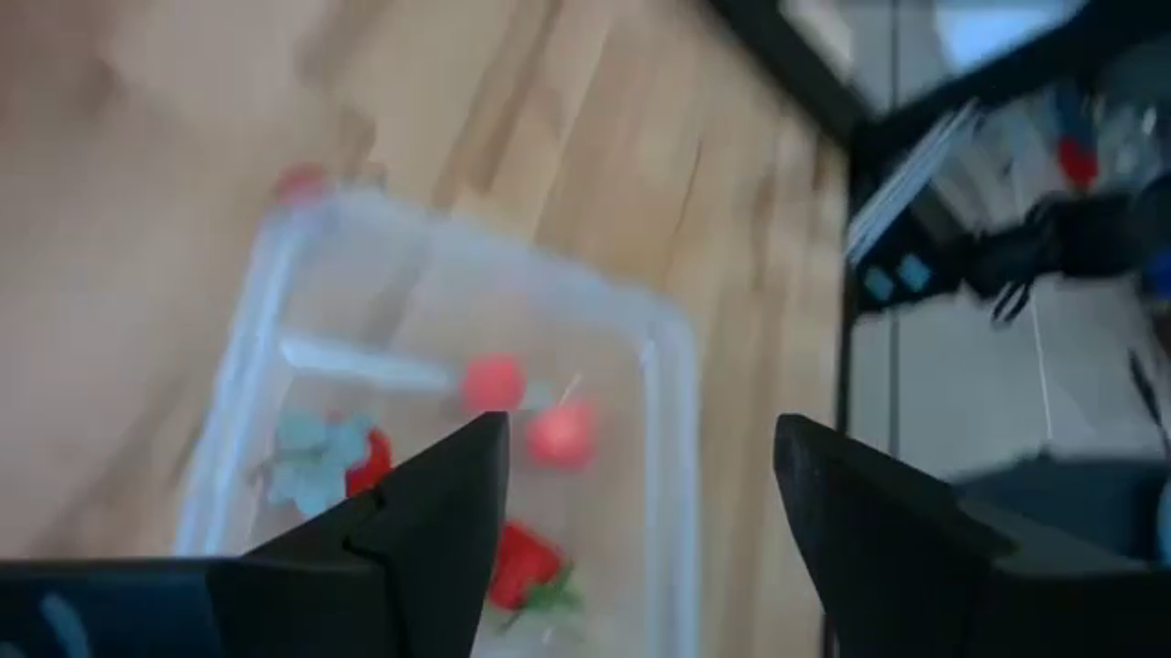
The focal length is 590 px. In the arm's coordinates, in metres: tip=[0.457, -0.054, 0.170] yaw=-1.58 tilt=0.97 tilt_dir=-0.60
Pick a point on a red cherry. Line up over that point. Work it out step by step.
Red cherry: at (494, 377)
Where the gripper would land: (356, 513)
Gap right in the image ≈ 0.045 m
Gap up in the image ≈ 0.059 m
Image right, in the arm's axes = (cos(yaw), sin(yaw)) = (cos(-1.58), sin(-1.58)) = (-0.009, -1.000)
Image up, in the arm's axes = (-sin(yaw), cos(yaw)) = (1.000, -0.009)
Move = gap right × image right + gap up × image up = 0.045 × (-0.009, -1.000) + 0.059 × (1.000, -0.009) = (0.059, -0.046) m
New position = tip + move = (0.457, -0.054) + (0.059, -0.046) = (0.516, -0.100) m
Length of the move = √(0.059² + (-0.046)²) = 0.075 m
Lined up to begin with (within 0.02 m)? 0.075 ≥ 0.02, so no
